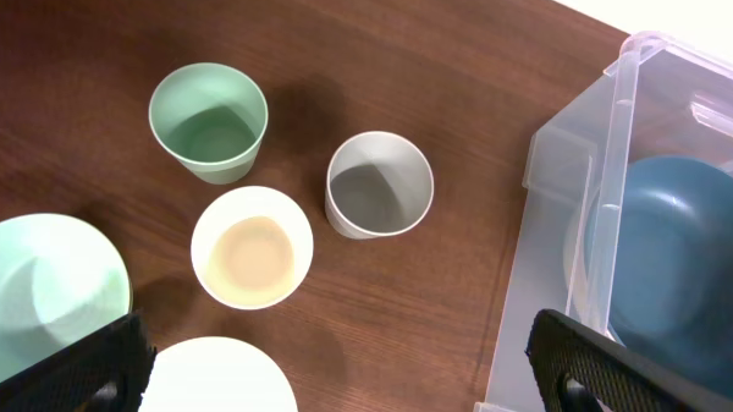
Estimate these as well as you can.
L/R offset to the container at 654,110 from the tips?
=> Relative to the jaws, the side-to-side position of the container at 654,110 is 27.6 centimeters right.
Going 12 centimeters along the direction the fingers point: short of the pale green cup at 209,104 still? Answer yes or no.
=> yes
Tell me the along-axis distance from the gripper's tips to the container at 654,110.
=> In the gripper's forward direction, the gap from the tips to the container at 654,110 measures 27.6 centimeters.
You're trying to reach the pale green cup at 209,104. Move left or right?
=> Compared with the jaws, the pale green cup at 209,104 is off to the left.
